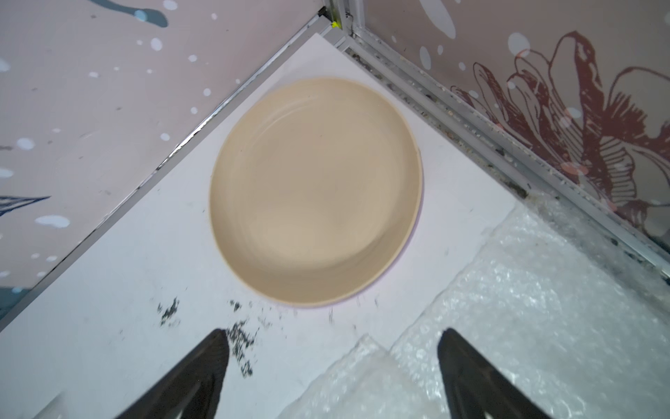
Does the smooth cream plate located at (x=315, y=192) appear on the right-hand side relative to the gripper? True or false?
false
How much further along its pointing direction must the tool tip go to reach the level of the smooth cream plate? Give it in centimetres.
~14.4 cm
